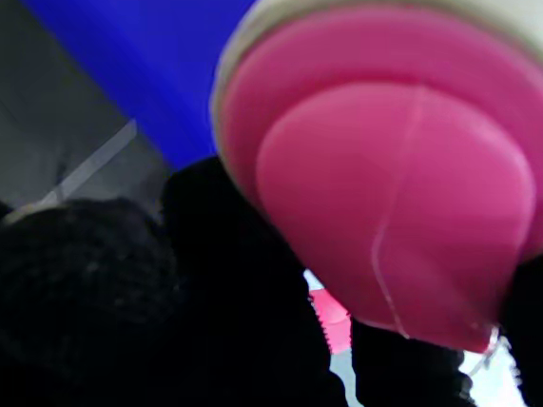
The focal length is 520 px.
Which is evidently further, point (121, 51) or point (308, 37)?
point (121, 51)

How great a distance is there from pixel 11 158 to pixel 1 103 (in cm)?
5.0

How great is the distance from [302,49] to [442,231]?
0.034 meters

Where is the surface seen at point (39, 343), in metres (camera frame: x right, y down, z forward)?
(-0.030, 0.019, 0.073)

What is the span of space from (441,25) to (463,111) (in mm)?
11

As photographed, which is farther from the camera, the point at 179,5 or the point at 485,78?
the point at 179,5

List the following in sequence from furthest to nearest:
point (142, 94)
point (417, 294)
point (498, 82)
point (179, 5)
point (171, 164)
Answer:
1. point (171, 164)
2. point (142, 94)
3. point (179, 5)
4. point (417, 294)
5. point (498, 82)

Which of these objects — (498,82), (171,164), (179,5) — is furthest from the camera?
(171,164)

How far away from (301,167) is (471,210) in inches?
1.03

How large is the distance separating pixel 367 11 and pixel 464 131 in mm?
20

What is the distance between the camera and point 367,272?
0.090 metres

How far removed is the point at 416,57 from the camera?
66 millimetres

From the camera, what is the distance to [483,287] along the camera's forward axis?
0.269ft

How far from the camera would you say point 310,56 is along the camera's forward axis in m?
0.072

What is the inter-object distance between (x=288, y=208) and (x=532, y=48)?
0.043 metres

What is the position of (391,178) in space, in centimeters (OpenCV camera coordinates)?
(1.8, -0.4, 7.5)

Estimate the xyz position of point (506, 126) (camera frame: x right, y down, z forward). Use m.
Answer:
(0.032, -0.010, 0.067)

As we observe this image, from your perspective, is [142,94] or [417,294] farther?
[142,94]

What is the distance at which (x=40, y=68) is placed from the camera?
50.4 centimetres

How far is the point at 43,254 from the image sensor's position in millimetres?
71

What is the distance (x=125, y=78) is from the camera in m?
0.409

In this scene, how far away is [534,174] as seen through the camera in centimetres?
6.9

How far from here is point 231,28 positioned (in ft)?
1.193
